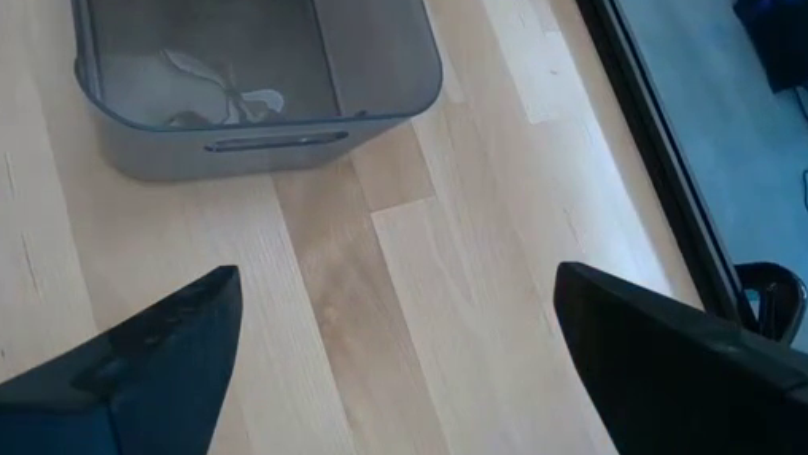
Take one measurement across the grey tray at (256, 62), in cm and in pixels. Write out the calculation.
True size ≈ 15.8 cm
Edges: (79, 54), (428, 25)
Size in the image = √((428 - 79)² + (54 - 25)²) = 350 px
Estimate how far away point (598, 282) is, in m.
0.10
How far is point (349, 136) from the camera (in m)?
0.21
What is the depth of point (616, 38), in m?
0.39
